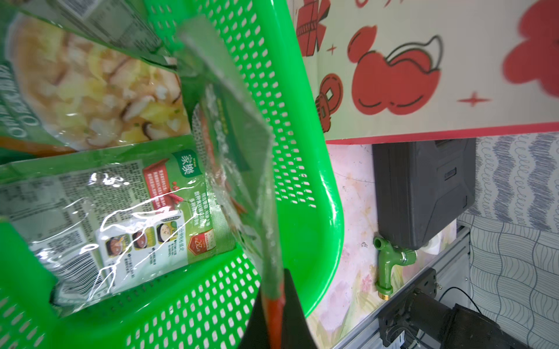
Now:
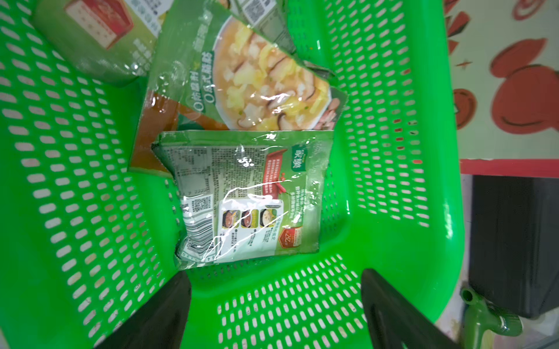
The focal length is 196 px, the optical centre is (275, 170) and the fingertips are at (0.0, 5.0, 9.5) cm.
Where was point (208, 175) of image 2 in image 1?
[66, 208]
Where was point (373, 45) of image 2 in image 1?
[239, 35]
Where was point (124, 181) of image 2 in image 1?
out of view
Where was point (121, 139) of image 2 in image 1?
out of view
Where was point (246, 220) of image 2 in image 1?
[140, 241]
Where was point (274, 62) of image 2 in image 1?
[113, 66]
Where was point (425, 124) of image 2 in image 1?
[294, 115]
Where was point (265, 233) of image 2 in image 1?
[168, 247]
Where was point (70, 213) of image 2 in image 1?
out of view
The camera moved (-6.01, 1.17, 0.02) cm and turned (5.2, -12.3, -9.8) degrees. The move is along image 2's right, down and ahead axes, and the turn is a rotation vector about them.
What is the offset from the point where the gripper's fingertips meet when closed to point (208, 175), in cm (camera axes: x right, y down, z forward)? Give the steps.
Same point in image 1: (66, 208)
Lens distortion: small
Corrected for the turn = (66, 208) rotated by (-5.2, 12.3, 9.8) degrees = (134, 191)
Parallax in x = 134 - 208 = -74 px
Pixels from centre = 134 - 275 = -141 px
Depth = (focal length * move right - pixels from centre * move ahead) / parallax = (196 * (-6.01) - (-141) * 0.02) / (-74) = (-1177.96 - (-2.82)) / (-74) = -1175.14 / (-74) = 15.9 cm
Right of the camera = (x - centre x) * depth / focal length = (208 - 275) * 15.9 / 196 = -5.4 cm
Down from the camera = (y - centre y) * depth / focal length = (175 - 170) * 15.9 / 196 = 0.4 cm
Offset = (right, down, depth) - fingertips = (-5.4, 0.4, 15.9) - (0.0, 5.0, 9.5) = (-5.4, -4.6, 6.4) cm
Between the fingers? no
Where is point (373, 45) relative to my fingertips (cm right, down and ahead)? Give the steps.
Same point in image 1: (239, 35)
Lens distortion: small
Corrected for the turn = (239, 35) rotated by (-5.2, 12.3, 9.8) degrees = (303, 60)
Parallax in x = 303 - 373 = -70 px
Pixels from centre = 303 - 275 = 28 px
Depth = (focal length * move right - pixels from centre * move ahead) / parallax = (196 * (-6.01) - 28 * 0.02) / (-70) = (-1177.96 - 0.56) / (-70) = -1178.52 / (-70) = 16.8 cm
Right of the camera ≈ 8.4 cm
Down from the camera ≈ -10.0 cm
Offset = (right, down, depth) - fingertips = (8.4, -10.0, 16.8) - (0.0, 5.0, 9.5) = (8.4, -15.0, 7.3) cm
Between the fingers? no
